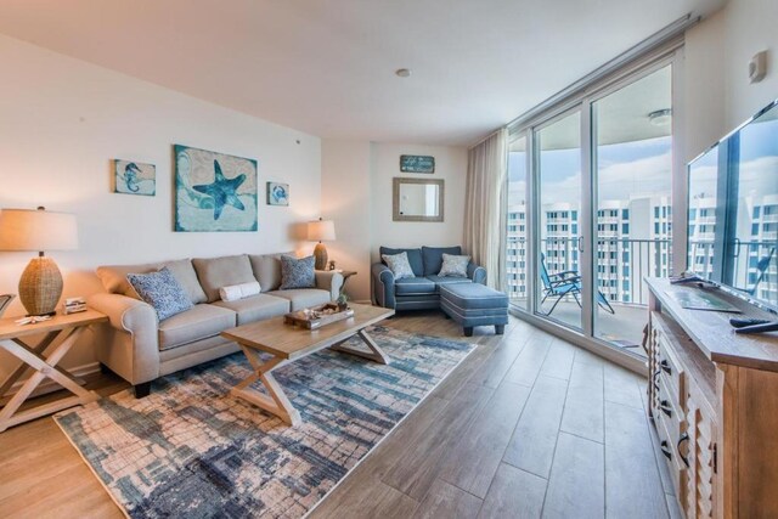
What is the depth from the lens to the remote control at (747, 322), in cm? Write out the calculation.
Opposite edges: (729, 321), (770, 321)
Physical size across the view ~ 13.6 cm
Apparent size = 770 - 729 = 41 px
Focal length ~ 320 px
Depth = focal length * physical size / apparent size = 320 * 13.6 / 41 = 106.1 cm
